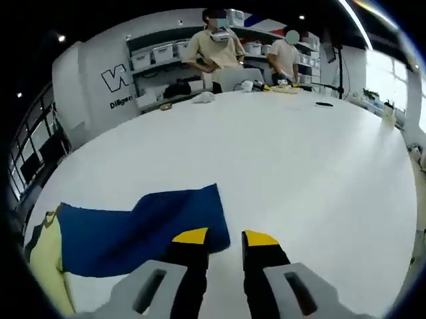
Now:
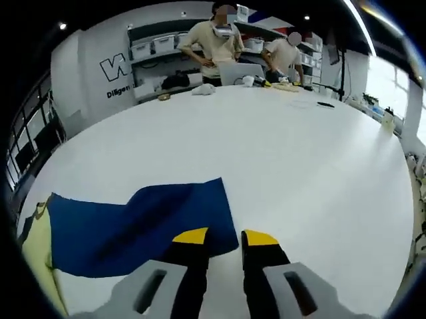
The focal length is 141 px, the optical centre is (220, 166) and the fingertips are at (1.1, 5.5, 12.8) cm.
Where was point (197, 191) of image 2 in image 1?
[194, 197]
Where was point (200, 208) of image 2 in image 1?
[196, 210]
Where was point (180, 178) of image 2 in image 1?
[179, 184]
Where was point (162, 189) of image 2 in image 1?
[164, 196]
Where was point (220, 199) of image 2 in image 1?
[215, 202]
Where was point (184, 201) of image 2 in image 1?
[183, 206]
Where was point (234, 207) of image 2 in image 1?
[229, 209]
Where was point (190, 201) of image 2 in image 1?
[189, 206]
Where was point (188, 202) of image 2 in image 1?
[187, 207]
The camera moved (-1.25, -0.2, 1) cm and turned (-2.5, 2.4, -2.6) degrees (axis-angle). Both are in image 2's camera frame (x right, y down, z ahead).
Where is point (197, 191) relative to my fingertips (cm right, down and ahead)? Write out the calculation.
In image 1: (194, 197)
Lens distortion: small
Without the rotation = (194, 197) rotated by (2.5, -2.4, 2.6) degrees = (187, 190)
Disparity in x = 187 - 197 = -10 px
Pixels from centre = 187 - 220 = -33 px
Depth = (focal length * move right - pixels from centre * move ahead) / disparity = (141 * (-1.25) - (-33) * 1) / (-10) = (-176.25 - (-33)) / (-10) = -143.25 / (-10) = 14.3 cm
Right of the camera = (x - centre x) * depth / focal length = (197 - 220) * 14.3 / 141 = -2.3 cm
Down from the camera = (y - centre y) * depth / focal length = (191 - 166) * 14.3 / 141 = 2.5 cm
From the fingertips = (right, down, depth) - fingertips = (-2.3, 2.5, 14.3) - (1.1, 5.5, 12.8) = (-3.4, -3.0, 1.5) cm
Between the fingers? no
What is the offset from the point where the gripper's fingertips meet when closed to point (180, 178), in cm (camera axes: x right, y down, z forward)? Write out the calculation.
In image 1: (179, 184)
Lens distortion: small
Without the rotation = (179, 184) rotated by (2.5, -2.4, 2.6) degrees = (172, 176)
Disparity in x = 172 - 180 = -8 px, too small to triangulate
Depth by eye: about 19.1 cm
Right of the camera: about -5.6 cm
Down from the camera: about 1.7 cm
From the fingertips = (right, down, depth) - fingertips = (-5.6, 1.7, 19.1) - (1.1, 5.5, 12.8) = (-6.7, -3.8, 6.3) cm
Between the fingers? no
